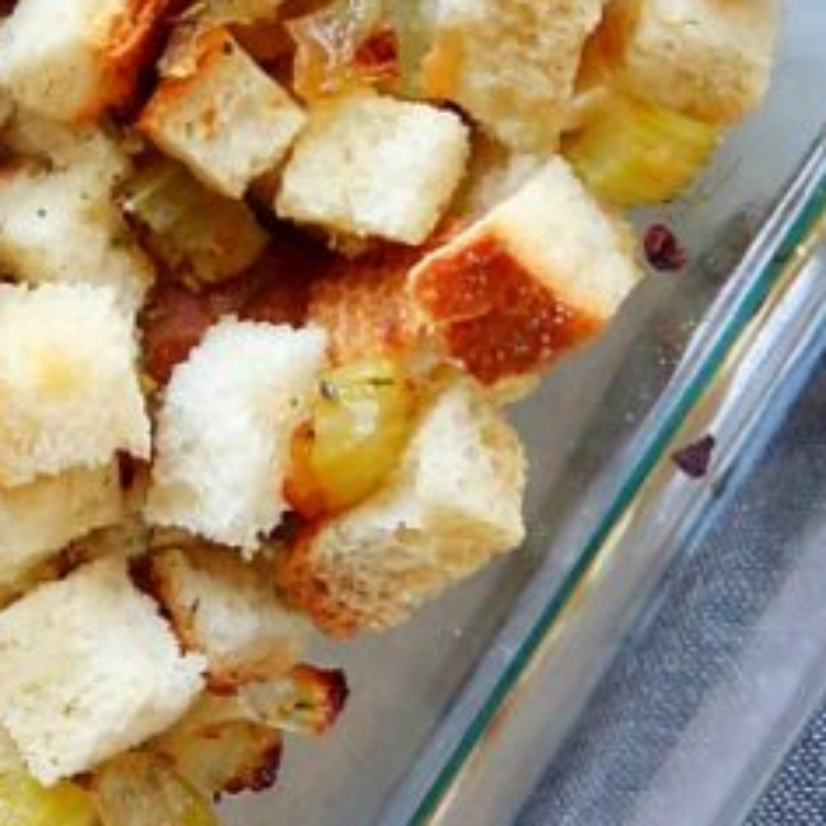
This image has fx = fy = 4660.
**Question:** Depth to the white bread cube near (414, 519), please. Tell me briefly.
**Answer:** The white bread cube near (414, 519) sits about 494 mm away.

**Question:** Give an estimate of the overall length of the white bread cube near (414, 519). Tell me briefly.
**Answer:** Probably 30 mm.

